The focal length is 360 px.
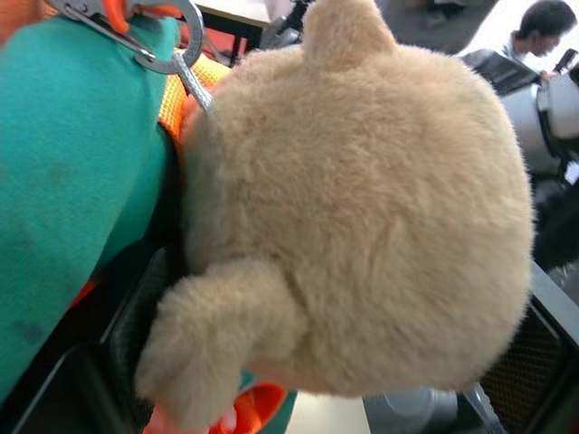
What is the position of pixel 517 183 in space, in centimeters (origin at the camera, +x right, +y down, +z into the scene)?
(4.1, -0.6, 6.3)

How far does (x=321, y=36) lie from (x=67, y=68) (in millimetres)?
48

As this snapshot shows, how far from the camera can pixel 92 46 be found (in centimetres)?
6.7

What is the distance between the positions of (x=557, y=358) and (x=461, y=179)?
0.110ft

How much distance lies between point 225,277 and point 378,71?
0.157 feet

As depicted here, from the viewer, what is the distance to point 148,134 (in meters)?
0.072

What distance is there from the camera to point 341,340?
0.061 metres

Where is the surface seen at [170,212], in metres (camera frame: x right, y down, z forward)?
(-0.027, -0.001, 0.080)

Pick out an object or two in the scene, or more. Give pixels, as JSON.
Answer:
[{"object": "metal ring", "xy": [167, 41]}]

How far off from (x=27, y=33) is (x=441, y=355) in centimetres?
9.4

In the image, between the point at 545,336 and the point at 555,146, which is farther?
the point at 555,146

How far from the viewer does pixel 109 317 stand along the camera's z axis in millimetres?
60

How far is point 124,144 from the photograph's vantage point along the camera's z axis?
6.7cm

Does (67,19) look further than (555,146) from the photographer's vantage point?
No

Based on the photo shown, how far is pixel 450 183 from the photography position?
0.198 feet

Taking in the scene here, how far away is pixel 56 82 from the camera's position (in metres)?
0.061

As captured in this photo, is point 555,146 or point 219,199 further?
point 555,146

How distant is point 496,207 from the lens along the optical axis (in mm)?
60
